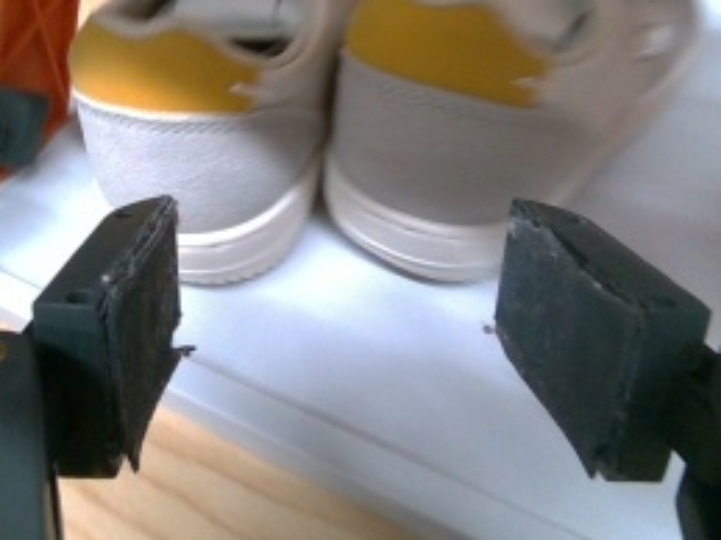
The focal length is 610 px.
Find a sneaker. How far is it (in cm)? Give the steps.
Pixel: (204, 54)
Edges: (87, 21), (328, 106)
Size in pixels = √((328 − 87)² + (106 − 21)²) = 256 px
Actual size ≈ 6.2 cm
Depth = focal length × actual size / size in pixels = 610 × 6.2 / 256 = 14.8 cm
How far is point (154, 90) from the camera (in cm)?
13.5
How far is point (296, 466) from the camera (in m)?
0.136
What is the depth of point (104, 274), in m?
0.074
